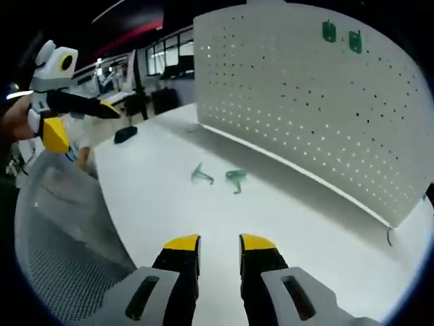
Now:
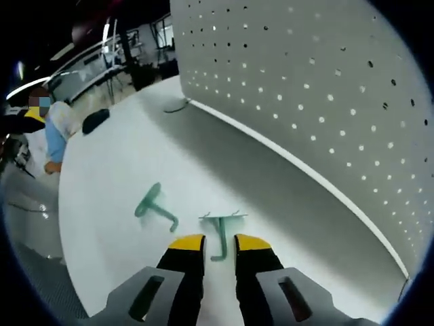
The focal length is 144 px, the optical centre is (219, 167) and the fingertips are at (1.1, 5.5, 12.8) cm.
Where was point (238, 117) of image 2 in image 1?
[244, 138]
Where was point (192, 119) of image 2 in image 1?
[209, 137]
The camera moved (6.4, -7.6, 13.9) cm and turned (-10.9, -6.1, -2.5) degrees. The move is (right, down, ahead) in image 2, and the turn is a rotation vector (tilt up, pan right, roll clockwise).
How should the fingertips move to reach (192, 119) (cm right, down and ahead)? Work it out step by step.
In image 1: (209, 137)
Lens distortion: small
With the camera's turn undone = (209, 137) rotated by (10.9, 6.1, 2.5) degrees = (226, 107)
Disparity in x = 226 − 192 = 34 px
Pixels from centre = 226 − 219 = 7 px
Depth = (focal length × move right − pixels from centre × move ahead) ÷ disparity = (144 × 6.4 − 7 × 13.9) ÷ 34 = (921.6 − 97.3) ÷ 34 = 824.3 ÷ 34 = 24.2 cm
Right of the camera ≈ -4.8 cm
Down from the camera ≈ -8.6 cm
Offset = (right, down, depth) − fingertips = (-4.8, -8.6, 24.2) − (1.1, 5.5, 12.8) = (-5.9, -14.1, 11.4) cm
Would closing now pinch that exact spot? no
